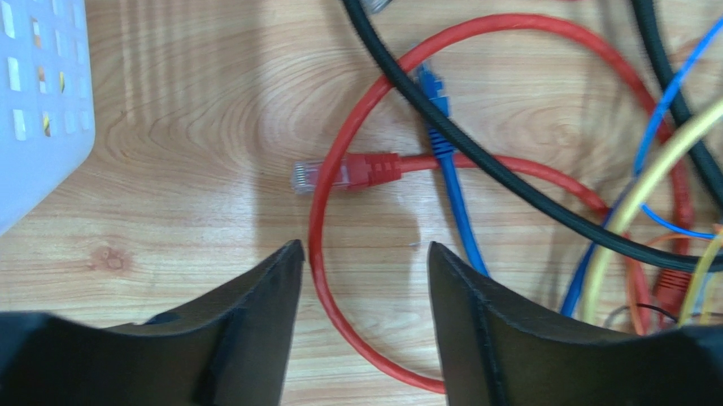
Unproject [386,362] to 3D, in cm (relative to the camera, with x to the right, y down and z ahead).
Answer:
(0.9, 7.2, 16.9)

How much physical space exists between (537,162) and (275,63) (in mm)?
119

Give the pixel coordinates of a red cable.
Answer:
[315, 254]

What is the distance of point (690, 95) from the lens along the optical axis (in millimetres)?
166

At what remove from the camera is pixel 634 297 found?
183mm

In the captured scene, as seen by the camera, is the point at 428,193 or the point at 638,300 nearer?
the point at 428,193

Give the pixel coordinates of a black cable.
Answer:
(469, 146)

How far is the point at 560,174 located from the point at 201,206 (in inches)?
6.12

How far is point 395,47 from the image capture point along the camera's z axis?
145 millimetres

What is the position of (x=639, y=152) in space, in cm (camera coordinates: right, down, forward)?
(11.9, -2.4, 15.8)

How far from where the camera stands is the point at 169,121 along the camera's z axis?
0.140 meters

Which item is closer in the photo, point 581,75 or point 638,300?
point 581,75

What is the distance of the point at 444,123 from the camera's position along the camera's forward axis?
5.52 inches

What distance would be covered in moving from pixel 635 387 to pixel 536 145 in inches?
5.44

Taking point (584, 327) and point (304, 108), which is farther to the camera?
point (304, 108)

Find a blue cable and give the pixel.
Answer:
(450, 170)

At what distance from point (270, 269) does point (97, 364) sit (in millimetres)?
68

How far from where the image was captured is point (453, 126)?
0.141m

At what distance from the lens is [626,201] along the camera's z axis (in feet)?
0.491

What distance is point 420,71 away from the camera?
0.144 m
